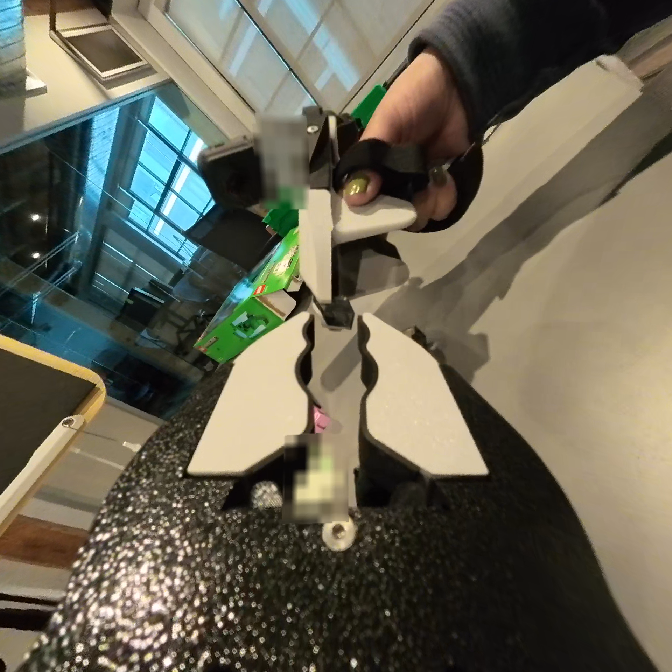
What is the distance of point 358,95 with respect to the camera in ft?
11.055

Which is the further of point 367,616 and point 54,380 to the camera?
point 54,380

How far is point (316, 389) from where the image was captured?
30.5 centimetres

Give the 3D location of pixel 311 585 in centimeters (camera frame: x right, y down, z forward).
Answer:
(-0.4, 3.9, 4.3)

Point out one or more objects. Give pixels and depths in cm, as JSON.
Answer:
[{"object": "green set box", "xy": [251, 316], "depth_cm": 50.3}, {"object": "small black brick", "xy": [337, 313], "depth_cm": 14.1}]

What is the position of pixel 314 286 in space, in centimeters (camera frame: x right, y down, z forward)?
(-1.0, -2.3, 13.1)

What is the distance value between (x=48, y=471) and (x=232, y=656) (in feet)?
1.567

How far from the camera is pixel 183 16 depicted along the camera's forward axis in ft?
10.441

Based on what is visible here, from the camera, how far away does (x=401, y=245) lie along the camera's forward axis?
362mm

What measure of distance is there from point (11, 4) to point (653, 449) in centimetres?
373.4

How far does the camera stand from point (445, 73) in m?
0.167

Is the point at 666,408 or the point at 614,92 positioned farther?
the point at 614,92

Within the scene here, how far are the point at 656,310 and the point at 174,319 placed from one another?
486.0 cm

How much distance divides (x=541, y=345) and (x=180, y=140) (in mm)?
5139

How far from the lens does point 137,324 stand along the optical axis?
4.240 metres

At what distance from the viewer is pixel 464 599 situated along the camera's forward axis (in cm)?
4.2

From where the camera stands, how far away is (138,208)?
4.600 metres

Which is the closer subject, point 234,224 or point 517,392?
point 517,392
